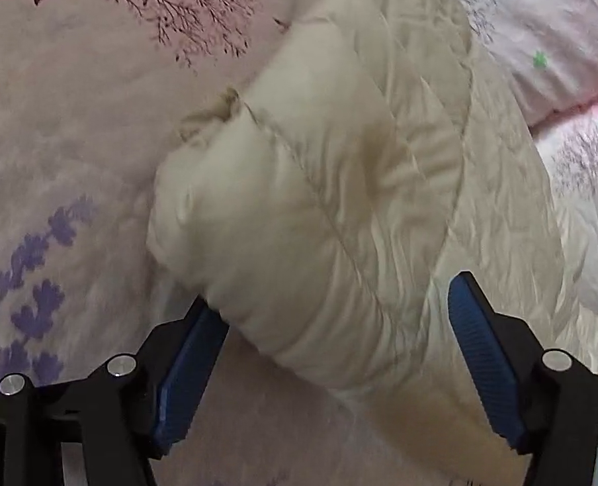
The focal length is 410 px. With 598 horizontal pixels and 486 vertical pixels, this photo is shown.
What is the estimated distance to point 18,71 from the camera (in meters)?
0.09

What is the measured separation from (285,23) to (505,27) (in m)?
0.31

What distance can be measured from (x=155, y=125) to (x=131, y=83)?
17mm

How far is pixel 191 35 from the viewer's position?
5.83 inches

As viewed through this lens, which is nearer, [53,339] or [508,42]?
[53,339]

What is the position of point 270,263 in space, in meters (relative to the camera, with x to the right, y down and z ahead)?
(-0.007, 0.005, 0.095)

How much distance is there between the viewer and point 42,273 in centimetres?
9.2

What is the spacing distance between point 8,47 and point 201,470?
0.460 ft

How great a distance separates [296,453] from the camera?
0.14 metres

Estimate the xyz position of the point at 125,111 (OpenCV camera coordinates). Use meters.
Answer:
(-0.058, -0.041, 0.120)

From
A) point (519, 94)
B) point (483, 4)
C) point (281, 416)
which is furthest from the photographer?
point (519, 94)

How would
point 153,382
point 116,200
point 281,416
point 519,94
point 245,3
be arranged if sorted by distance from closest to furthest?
point 153,382 < point 116,200 < point 281,416 < point 245,3 < point 519,94

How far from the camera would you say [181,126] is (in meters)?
0.14

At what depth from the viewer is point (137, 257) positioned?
0.379ft

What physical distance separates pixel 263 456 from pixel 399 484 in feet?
0.33

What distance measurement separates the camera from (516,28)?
14.22 inches

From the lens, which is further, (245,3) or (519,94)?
(519,94)

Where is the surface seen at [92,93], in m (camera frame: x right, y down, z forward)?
(-0.067, -0.044, 0.111)

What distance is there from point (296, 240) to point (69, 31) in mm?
101

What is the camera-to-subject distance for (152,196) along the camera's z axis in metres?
0.12

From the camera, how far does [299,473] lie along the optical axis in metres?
0.14

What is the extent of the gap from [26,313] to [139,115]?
0.07 metres

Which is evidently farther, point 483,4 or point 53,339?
point 483,4
